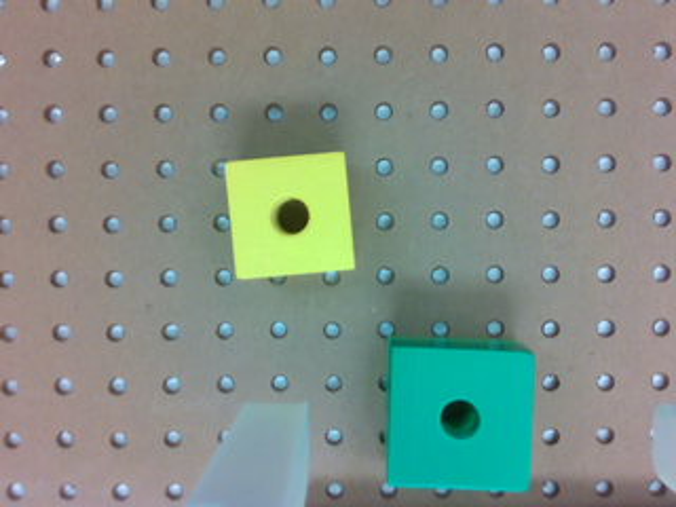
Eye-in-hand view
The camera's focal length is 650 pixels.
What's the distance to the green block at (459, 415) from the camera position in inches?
Estimated at 11.6 inches.
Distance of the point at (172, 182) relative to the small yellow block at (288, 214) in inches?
Estimated: 2.2 inches.
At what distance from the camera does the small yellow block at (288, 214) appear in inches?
I'd say 11.7 inches.
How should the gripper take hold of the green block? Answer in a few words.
Squeeze two opposite sides.
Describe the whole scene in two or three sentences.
A yellow block and a green block sit apart on a brown board covered in rows of small holes. Each block has a round hole in the face towards the camera. Parts of two pale gripper fingers show near the bottom and right edges.
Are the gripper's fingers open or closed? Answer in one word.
Open
